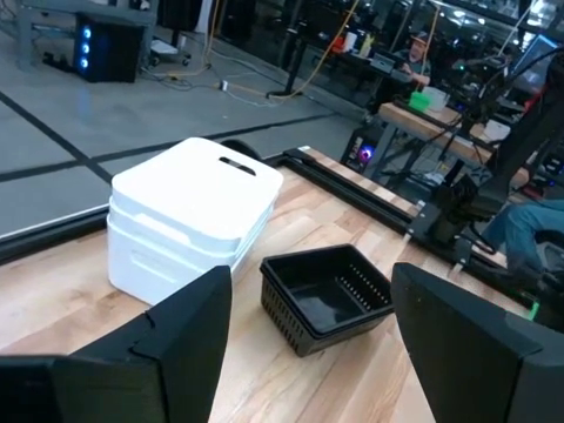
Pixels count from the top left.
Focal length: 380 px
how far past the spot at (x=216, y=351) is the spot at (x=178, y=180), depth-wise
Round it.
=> about 0.32 meters
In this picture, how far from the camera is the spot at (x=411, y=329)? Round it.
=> about 0.09 meters
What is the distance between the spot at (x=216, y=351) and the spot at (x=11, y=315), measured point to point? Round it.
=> about 0.36 meters
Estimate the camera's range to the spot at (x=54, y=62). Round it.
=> about 3.18 meters
